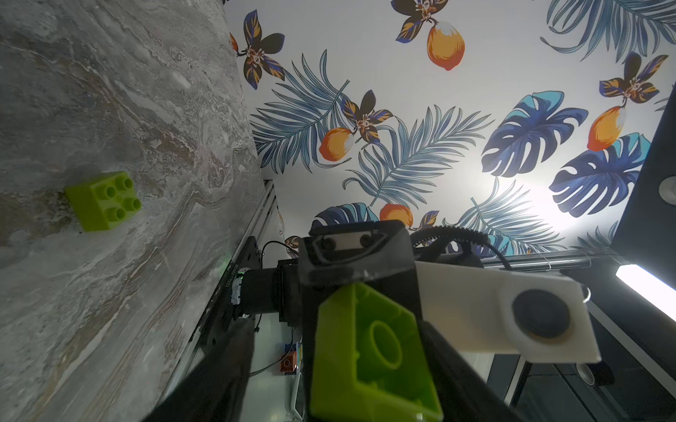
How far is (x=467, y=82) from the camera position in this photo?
531 mm

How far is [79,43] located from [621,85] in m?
0.91

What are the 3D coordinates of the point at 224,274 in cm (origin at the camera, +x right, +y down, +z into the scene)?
(-16.6, 8.6, 36.7)

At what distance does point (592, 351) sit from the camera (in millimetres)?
137

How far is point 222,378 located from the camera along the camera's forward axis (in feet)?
0.24

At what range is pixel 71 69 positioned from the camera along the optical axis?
0.537 feet

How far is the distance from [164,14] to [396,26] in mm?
407

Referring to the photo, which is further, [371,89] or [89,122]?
[371,89]

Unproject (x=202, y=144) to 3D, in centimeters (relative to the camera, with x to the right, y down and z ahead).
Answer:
(-18.0, -8.3, 32.3)

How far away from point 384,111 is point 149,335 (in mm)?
534

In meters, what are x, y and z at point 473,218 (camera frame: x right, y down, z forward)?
(0.371, 0.017, 0.696)

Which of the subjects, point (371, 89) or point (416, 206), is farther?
point (416, 206)

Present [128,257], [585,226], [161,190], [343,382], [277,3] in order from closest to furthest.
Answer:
[343,382] < [128,257] < [161,190] < [277,3] < [585,226]

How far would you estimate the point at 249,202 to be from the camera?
485 mm

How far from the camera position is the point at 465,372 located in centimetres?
7.2

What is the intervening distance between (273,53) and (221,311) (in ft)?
1.52

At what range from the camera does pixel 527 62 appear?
51.5 centimetres

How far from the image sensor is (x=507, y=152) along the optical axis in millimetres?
606

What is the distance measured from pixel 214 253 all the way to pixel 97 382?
6.72 inches

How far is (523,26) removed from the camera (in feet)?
1.59

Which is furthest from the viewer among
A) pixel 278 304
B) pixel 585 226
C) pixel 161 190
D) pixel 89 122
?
pixel 585 226

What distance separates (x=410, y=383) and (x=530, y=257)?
83.2cm

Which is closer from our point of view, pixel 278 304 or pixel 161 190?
pixel 161 190
